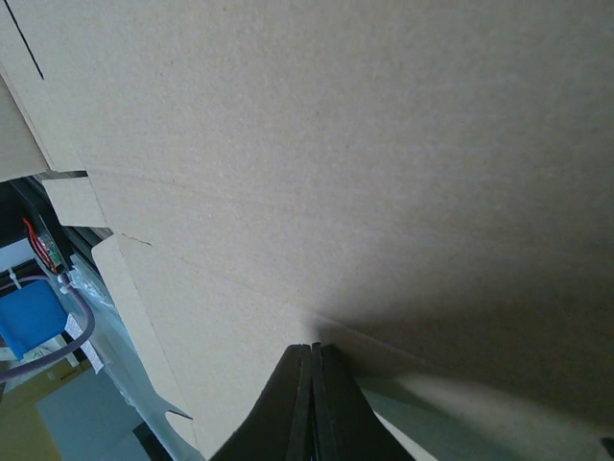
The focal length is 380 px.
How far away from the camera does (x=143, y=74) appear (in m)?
0.10

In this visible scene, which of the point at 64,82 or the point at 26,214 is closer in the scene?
the point at 64,82

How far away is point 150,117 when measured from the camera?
0.11 m

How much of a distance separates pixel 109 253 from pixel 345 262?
0.610 feet

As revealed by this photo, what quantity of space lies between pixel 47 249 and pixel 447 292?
0.40m

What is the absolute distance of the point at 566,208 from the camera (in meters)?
0.05

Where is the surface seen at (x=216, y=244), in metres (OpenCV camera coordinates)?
(-0.028, 0.004, 0.119)

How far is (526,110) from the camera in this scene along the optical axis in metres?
0.05

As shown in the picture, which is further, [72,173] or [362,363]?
[72,173]

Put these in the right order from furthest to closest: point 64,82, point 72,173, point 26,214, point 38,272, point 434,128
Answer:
point 38,272 > point 26,214 > point 72,173 > point 64,82 > point 434,128

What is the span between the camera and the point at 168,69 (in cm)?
9.6

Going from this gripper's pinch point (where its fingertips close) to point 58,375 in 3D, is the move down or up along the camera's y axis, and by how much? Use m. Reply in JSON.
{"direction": "down", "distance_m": 1.264}

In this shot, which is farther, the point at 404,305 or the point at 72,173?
the point at 72,173

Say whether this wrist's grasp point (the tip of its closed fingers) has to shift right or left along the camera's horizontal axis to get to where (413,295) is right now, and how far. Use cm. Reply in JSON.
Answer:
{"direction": "right", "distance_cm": 1.9}

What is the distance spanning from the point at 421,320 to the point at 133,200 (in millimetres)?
127

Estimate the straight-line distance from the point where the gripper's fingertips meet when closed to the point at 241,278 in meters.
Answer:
0.04

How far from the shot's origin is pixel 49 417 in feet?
9.61

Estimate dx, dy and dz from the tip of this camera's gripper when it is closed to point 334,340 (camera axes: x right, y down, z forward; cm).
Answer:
(0.6, -0.6, 0.0)

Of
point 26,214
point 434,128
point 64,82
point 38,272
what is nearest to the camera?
point 434,128

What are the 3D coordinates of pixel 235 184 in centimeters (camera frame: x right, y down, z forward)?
(-1.8, -1.2, 9.7)

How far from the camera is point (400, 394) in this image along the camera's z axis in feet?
0.28

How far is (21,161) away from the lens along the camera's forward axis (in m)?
0.23

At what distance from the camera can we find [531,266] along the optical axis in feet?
0.18

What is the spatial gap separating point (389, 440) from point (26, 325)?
3.053 ft

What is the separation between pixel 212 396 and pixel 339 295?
0.15 m

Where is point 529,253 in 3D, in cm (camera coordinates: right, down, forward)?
(3.2, 0.3, 5.4)

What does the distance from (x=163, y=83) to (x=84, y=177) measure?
12.5 centimetres
